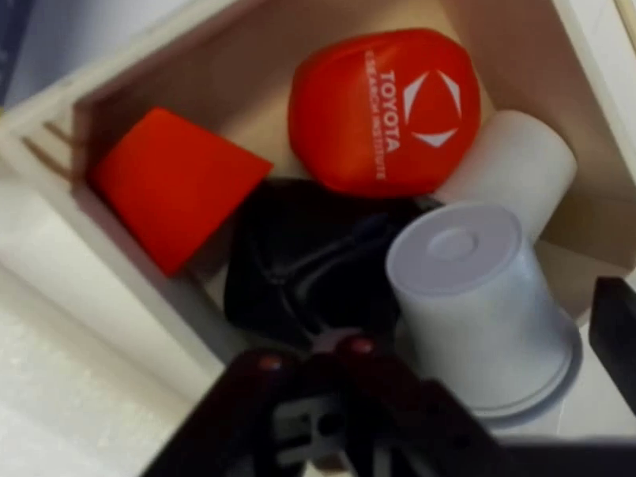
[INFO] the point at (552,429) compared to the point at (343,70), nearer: The point at (343,70)
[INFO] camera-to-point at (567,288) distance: 183 millimetres
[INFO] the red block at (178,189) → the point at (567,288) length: 124 millimetres
